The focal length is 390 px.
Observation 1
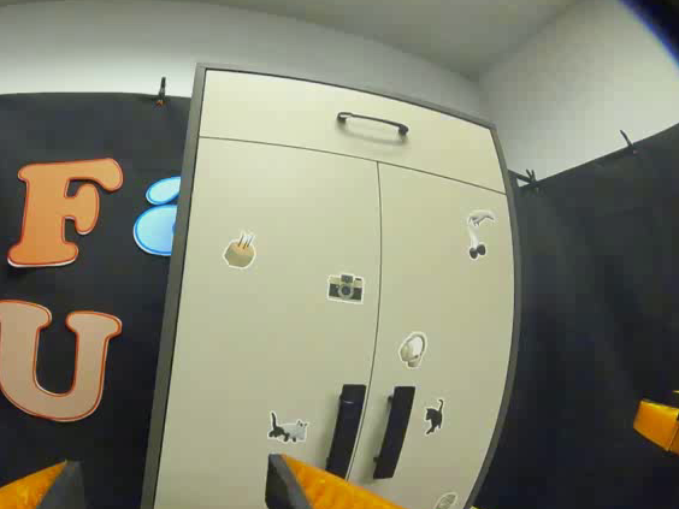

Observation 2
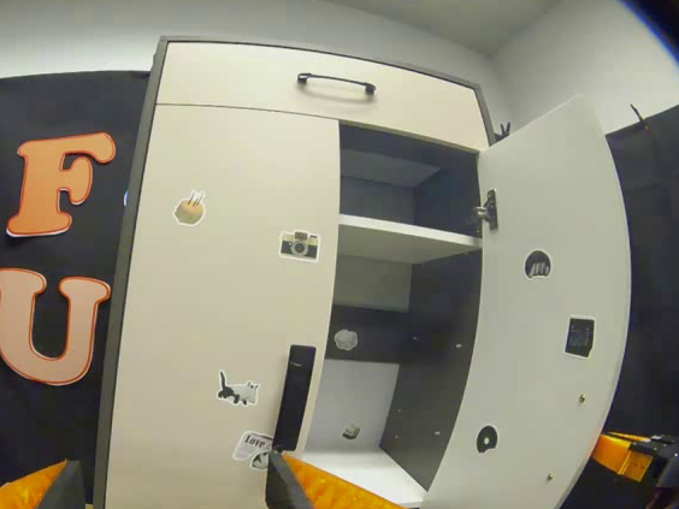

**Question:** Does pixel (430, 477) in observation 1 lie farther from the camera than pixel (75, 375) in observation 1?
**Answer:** nope

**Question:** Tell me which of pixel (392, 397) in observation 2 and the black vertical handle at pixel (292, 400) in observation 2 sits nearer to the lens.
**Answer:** the black vertical handle at pixel (292, 400) in observation 2

